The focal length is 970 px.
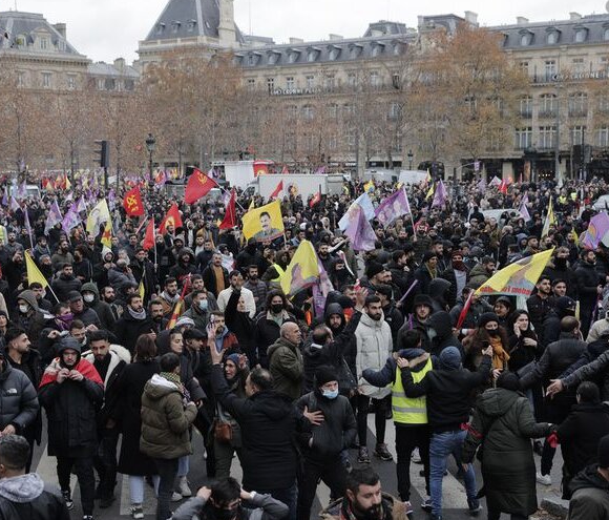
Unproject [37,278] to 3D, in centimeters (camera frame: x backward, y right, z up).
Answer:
(-1236, -342, -24)

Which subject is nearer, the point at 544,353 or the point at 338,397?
the point at 338,397

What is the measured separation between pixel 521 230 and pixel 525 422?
1355 centimetres

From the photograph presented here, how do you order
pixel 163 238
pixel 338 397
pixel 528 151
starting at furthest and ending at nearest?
pixel 528 151 > pixel 163 238 > pixel 338 397

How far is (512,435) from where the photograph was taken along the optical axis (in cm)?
681

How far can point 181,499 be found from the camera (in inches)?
320

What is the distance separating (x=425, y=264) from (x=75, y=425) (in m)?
6.56

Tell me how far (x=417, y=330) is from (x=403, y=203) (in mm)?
12016

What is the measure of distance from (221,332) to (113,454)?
150 centimetres

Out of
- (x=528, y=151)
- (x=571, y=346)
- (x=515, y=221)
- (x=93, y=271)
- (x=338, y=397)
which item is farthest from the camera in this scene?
(x=528, y=151)

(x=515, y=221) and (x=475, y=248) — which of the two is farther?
(x=515, y=221)

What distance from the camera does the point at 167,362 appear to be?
7118 mm

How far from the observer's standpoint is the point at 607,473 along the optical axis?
5444 mm

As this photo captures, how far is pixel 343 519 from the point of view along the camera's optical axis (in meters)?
4.73

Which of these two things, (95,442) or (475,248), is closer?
(95,442)

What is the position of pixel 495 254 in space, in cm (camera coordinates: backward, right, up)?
(-1938, 382, 11)

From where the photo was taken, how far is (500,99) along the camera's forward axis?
6411cm

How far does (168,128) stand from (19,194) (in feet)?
125

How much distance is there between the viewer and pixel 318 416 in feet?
22.2

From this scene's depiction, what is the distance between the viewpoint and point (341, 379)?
8.41 metres

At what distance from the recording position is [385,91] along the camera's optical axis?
72604mm

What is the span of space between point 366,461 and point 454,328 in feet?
6.24

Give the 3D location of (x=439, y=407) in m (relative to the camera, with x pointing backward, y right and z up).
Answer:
(-7.41, 1.03, -1.13)
